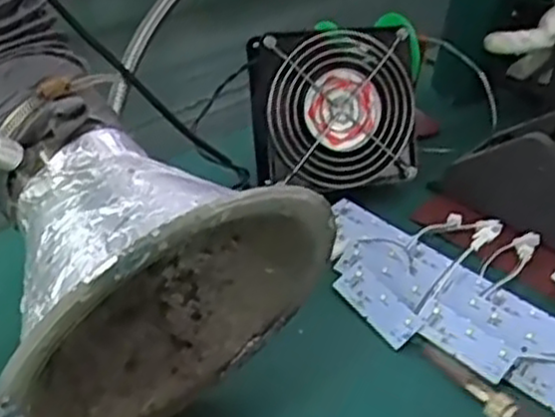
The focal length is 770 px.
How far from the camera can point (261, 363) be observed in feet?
1.52

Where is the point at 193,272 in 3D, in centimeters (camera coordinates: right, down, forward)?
(-4.6, 3.5, 42.6)

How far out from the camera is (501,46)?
0.68 m

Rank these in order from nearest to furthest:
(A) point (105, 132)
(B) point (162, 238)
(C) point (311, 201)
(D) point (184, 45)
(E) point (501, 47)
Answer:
(B) point (162, 238) → (C) point (311, 201) → (A) point (105, 132) → (E) point (501, 47) → (D) point (184, 45)

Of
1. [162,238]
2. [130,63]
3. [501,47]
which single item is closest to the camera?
[162,238]

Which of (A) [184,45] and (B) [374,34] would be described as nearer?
(B) [374,34]

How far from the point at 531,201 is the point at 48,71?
1.226 ft

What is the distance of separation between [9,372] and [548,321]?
1.122 ft

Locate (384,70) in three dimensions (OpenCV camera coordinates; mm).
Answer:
(81, -105, 584)

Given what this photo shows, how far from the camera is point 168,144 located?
52.8 centimetres

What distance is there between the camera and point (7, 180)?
373 millimetres

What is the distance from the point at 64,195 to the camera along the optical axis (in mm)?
350

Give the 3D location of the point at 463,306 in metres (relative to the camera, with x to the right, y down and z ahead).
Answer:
(0.120, 0.063, 0.496)

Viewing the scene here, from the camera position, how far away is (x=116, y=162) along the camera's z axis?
365mm

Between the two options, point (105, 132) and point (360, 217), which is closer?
point (105, 132)

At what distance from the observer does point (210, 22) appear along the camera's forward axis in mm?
1084

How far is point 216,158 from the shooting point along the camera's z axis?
537mm

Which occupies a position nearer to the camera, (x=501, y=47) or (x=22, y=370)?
(x=22, y=370)

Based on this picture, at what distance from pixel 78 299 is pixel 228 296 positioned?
151 mm

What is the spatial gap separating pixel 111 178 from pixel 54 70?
9.2 cm

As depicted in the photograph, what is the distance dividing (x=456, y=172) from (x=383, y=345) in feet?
0.59

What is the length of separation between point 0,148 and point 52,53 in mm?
80

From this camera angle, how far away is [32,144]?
371mm
